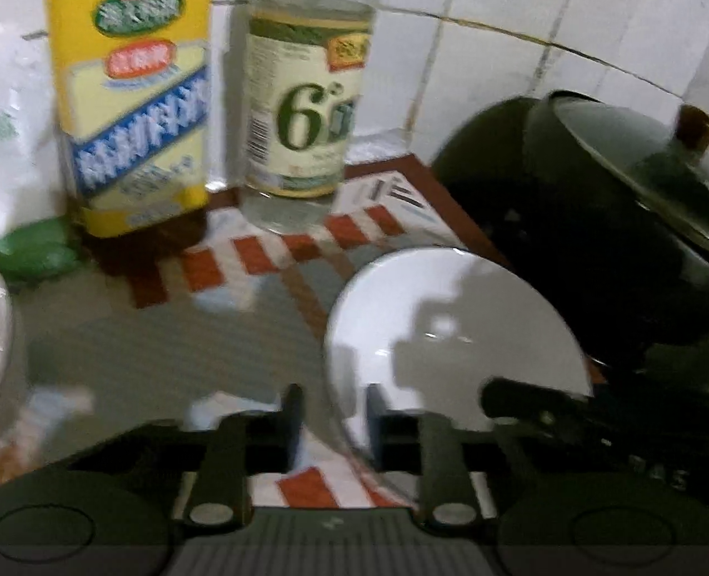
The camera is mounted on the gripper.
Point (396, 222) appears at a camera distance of 0.293 meters.
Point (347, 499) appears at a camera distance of 0.167 meters.
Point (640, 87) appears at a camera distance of 0.484 meters.
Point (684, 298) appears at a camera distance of 0.221 meters.
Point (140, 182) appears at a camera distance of 0.179 meters.
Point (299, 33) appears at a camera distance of 0.166 meters.
